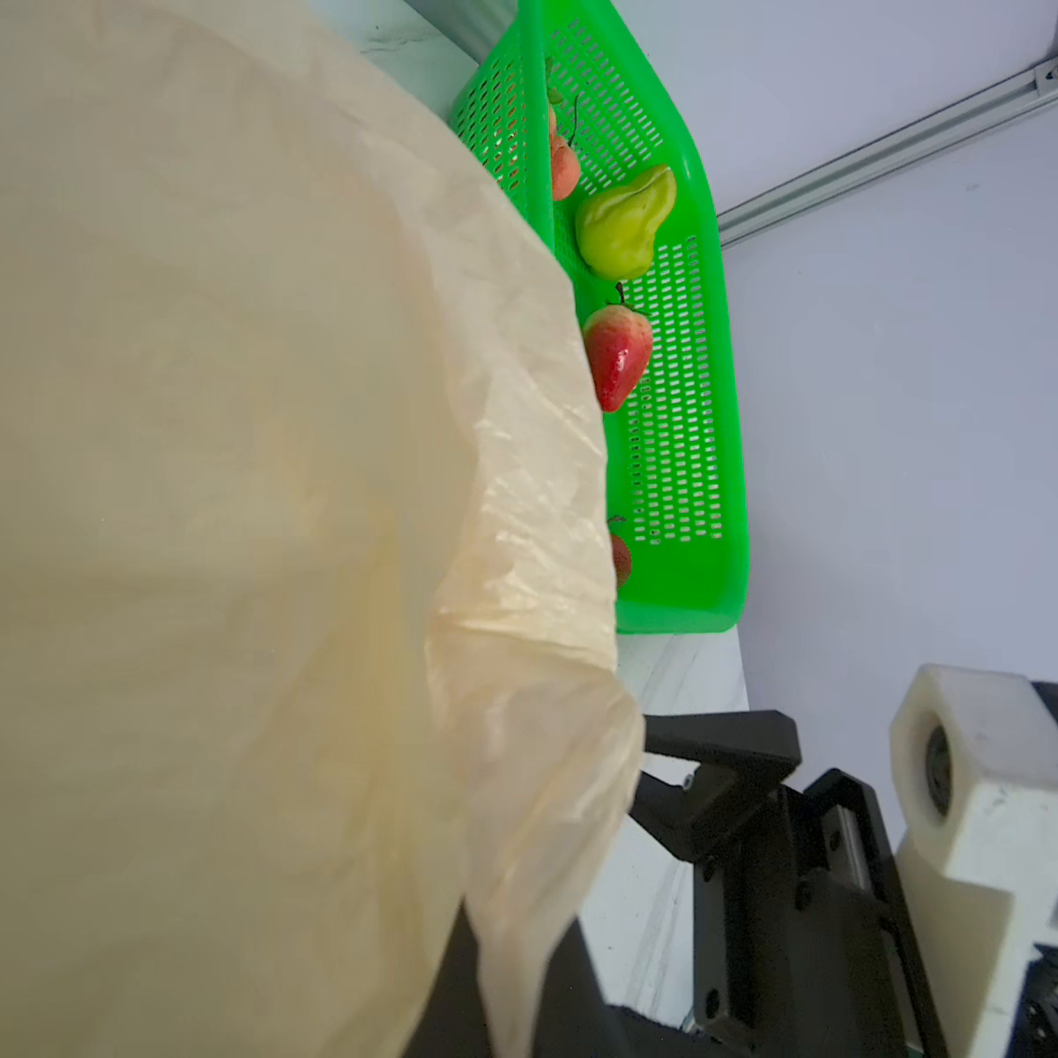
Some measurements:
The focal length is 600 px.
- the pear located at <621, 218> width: 0.08 metres.
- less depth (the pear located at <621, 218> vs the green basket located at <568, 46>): The green basket.
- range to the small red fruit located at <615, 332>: 0.45 metres.
